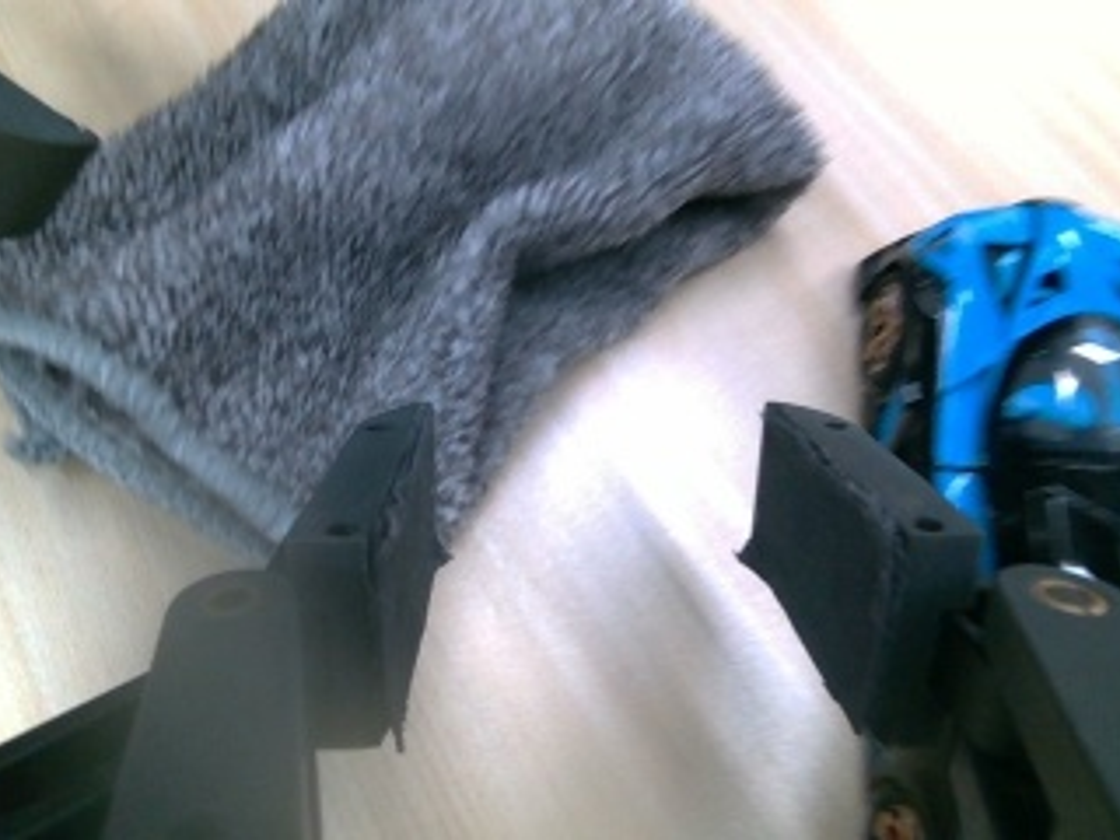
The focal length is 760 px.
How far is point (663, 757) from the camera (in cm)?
12.6
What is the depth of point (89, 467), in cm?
14.6
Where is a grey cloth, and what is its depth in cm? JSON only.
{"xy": [411, 211], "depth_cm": 13.6}
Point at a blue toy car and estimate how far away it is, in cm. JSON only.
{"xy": [1069, 344], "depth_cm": 12.8}
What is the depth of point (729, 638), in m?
0.133
